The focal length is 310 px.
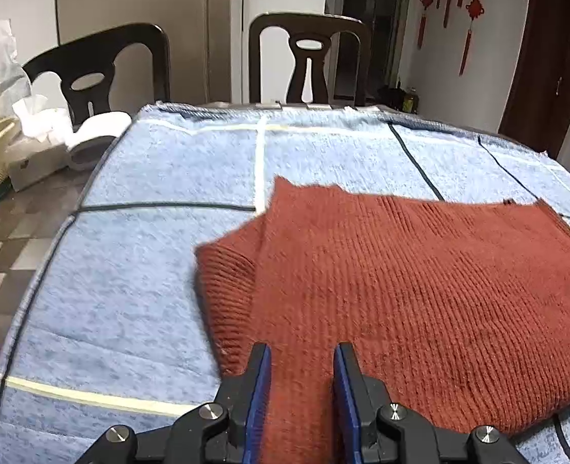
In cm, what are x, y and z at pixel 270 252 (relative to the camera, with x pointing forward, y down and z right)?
(17.9, 1.2, -0.8)

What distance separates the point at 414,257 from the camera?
0.599 ft

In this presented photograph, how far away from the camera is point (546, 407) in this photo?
9.9 cm

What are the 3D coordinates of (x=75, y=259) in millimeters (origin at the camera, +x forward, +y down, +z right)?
(187, 15, -150)

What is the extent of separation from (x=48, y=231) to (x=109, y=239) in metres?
0.105

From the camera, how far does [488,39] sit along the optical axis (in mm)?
1661

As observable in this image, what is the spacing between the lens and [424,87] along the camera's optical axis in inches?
102.90

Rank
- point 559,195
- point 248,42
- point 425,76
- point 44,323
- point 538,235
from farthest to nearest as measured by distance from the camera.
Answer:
point 425,76
point 248,42
point 559,195
point 538,235
point 44,323

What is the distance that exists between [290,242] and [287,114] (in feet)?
0.805

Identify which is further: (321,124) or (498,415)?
(321,124)

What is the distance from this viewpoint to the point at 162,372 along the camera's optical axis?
0.438 feet

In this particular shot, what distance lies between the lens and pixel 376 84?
119.83 inches

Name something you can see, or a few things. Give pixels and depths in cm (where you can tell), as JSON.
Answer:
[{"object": "tissue box", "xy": [35, 159]}, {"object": "ribbed cuff", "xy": [226, 271], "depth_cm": 16.7}, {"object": "worktop stand dark chairs", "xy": [309, 57], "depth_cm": 91.0}, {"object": "red sweater", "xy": [406, 297], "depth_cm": 15.7}, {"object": "blue checked cloth", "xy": [126, 276], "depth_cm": 17.9}]

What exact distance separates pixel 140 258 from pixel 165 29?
90.2 centimetres

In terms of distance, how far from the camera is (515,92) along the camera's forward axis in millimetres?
1644

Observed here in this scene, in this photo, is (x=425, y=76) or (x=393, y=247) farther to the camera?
(x=425, y=76)

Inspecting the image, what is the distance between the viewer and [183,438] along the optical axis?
0.062 meters

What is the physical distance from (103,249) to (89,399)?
0.110 meters
